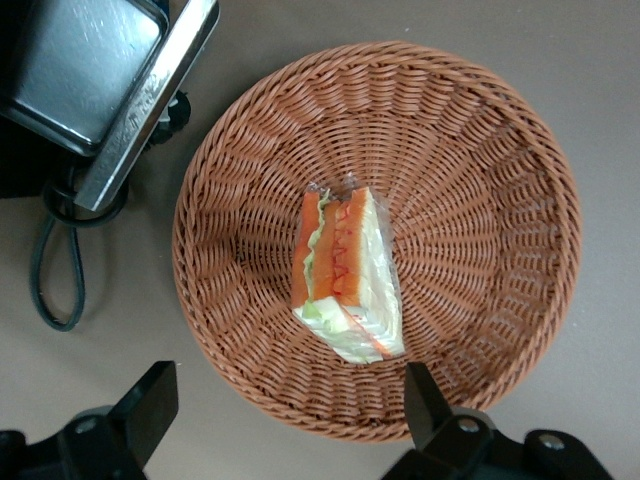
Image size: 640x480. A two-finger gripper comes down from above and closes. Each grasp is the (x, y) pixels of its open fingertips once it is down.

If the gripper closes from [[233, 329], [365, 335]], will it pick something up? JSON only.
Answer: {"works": false, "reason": "slips"}

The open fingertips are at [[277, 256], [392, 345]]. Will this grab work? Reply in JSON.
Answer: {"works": false, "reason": "slips"}

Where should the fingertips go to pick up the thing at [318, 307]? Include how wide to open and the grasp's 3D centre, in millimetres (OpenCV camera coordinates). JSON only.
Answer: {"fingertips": [[263, 310], [410, 293]], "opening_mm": 88, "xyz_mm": [8, 34, 231]}

